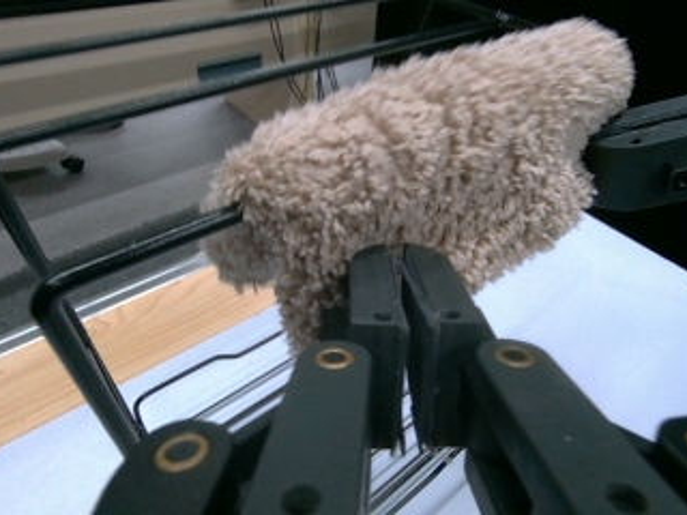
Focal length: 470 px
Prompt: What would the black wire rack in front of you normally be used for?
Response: Holding or drying things

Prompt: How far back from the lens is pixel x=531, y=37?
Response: About 14 cm

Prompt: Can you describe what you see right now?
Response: My dark gripper is closed on a fluffy beige piece of fabric draped at a black wire rack, with another dark gripper-like part at the right and a white surface below.

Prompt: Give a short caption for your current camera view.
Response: A robot gripper handles fluffy beige fabric at a black wire rack.

